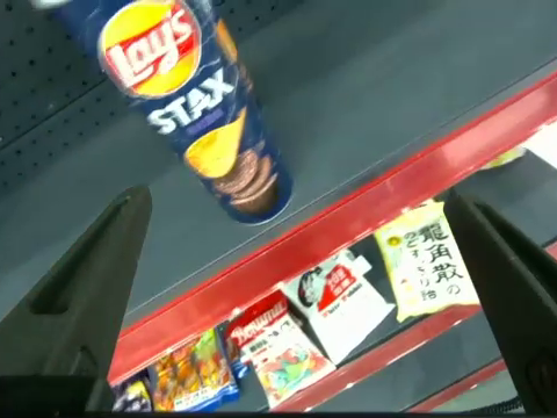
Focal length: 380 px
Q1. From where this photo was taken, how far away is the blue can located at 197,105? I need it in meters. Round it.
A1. 0.22 m

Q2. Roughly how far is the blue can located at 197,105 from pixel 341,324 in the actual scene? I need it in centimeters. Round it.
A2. 52 cm

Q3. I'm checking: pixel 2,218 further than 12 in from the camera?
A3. Yes

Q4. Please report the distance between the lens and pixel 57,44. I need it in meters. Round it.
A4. 0.42 m

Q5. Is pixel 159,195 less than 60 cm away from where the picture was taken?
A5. Yes

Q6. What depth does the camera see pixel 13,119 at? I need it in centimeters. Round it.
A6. 46 cm

